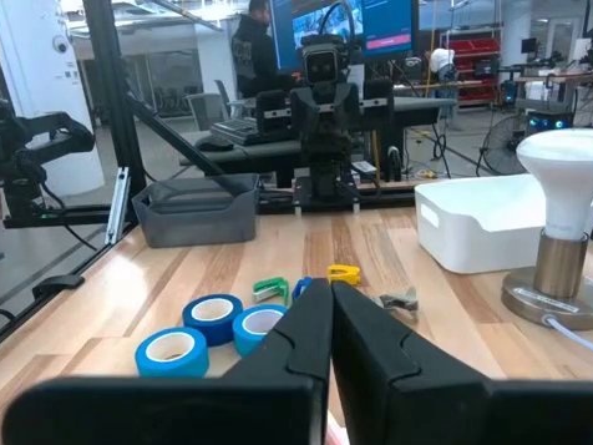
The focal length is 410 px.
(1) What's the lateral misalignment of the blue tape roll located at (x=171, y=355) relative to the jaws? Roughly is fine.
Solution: The left/right displacement of the blue tape roll located at (x=171, y=355) relative to the tool tip is 119 millimetres to the left.
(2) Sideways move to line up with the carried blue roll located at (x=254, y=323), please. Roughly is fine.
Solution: The lateral offset of the carried blue roll located at (x=254, y=323) from the gripper fingertips is 48 millimetres to the left.
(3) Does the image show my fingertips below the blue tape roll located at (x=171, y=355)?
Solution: No.
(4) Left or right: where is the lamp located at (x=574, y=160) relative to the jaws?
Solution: Relative to the gripper, the lamp located at (x=574, y=160) is on the right.
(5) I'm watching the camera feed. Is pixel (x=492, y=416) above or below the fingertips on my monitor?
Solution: Pixel (x=492, y=416) appears below the fingertips in the picture.
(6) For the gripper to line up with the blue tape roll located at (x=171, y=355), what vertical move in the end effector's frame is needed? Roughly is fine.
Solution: Looking through the wrist camera, the vertical separation between the gripper's forward line and the blue tape roll located at (x=171, y=355) is 179 millimetres down.
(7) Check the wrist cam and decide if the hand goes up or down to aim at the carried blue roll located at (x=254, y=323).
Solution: To be aimed dead at the carried blue roll located at (x=254, y=323), I should move in my camera view down.
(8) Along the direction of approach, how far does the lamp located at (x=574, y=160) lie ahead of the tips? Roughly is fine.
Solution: The lamp located at (x=574, y=160) lies ahead of the gripper tips, along the gripper axis, by 238 millimetres.
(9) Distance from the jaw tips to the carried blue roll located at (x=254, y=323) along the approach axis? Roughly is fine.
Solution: Only counting the approach direction, the carried blue roll located at (x=254, y=323) is forward of the fingertip plane by 245 millimetres.
